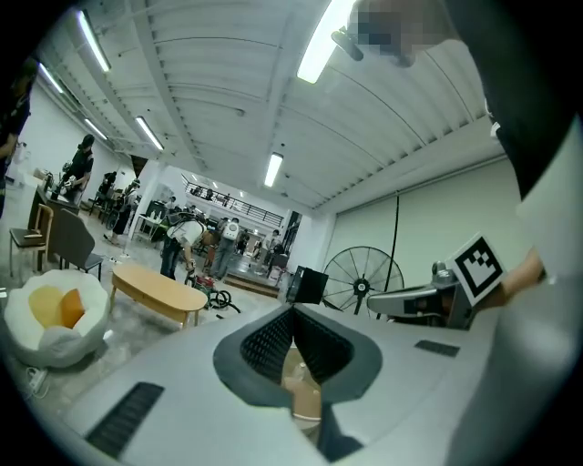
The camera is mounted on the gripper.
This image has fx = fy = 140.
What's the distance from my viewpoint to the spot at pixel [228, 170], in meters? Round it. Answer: Around 3.9 m.
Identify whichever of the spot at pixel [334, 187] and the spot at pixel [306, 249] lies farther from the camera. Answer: The spot at pixel [306, 249].
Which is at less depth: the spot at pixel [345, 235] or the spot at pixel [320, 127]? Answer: The spot at pixel [320, 127].
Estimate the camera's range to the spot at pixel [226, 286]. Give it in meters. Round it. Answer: Around 3.2 m.
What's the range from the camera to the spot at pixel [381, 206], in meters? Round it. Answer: Around 2.3 m.
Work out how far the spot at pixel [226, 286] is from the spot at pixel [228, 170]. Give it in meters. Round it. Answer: Around 3.5 m.
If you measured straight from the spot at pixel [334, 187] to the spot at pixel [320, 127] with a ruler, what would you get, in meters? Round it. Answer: Around 1.6 m.
